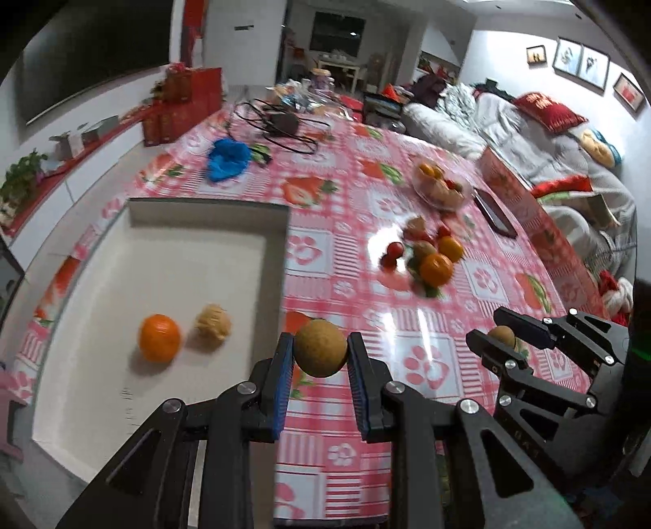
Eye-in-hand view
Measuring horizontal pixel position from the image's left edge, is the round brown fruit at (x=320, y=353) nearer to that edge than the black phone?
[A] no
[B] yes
B
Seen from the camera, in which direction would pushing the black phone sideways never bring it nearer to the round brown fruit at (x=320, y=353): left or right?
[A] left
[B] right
B
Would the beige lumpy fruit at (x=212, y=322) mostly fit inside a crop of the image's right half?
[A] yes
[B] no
B
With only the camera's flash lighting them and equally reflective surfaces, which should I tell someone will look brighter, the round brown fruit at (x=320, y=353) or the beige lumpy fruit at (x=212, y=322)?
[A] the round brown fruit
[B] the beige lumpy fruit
A
